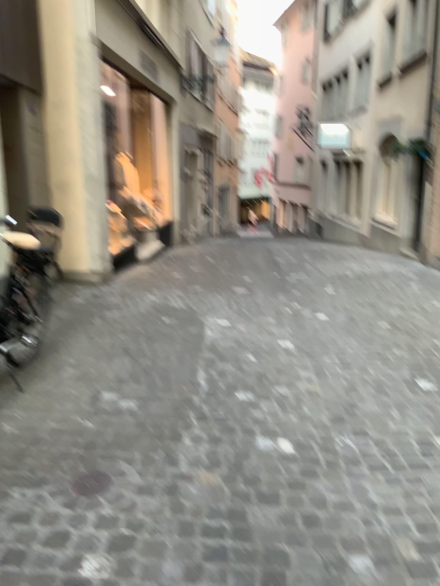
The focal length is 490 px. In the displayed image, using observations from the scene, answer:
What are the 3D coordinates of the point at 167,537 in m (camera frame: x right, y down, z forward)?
(-0.21, 0.95, 1.88)

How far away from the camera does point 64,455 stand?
2.39 m

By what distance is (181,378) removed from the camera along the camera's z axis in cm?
333

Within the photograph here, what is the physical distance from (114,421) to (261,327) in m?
2.11

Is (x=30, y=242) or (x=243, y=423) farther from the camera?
(x=30, y=242)

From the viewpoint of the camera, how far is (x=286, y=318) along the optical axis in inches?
192

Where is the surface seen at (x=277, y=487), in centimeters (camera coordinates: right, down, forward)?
(25, 88, 220)

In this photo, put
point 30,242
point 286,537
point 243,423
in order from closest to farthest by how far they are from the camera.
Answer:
1. point 286,537
2. point 243,423
3. point 30,242

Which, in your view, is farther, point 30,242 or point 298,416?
point 30,242

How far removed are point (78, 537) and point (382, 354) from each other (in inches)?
108

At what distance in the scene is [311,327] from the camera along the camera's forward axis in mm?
4574

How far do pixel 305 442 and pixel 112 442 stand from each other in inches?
39.5

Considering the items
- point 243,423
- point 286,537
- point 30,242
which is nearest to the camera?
point 286,537

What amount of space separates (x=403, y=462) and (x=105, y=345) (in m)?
2.36

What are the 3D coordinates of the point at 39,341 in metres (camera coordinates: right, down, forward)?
(-1.37, 0.37, 3.68)

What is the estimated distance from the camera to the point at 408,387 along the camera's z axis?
327 centimetres

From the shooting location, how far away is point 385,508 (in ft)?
6.88

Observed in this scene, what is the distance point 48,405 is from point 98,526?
111 centimetres

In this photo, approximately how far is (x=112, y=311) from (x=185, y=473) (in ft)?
9.06

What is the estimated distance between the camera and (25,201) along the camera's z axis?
362 cm

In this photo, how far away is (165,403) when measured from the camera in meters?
2.95

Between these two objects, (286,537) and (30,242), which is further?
(30,242)

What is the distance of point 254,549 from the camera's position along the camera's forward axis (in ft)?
6.01
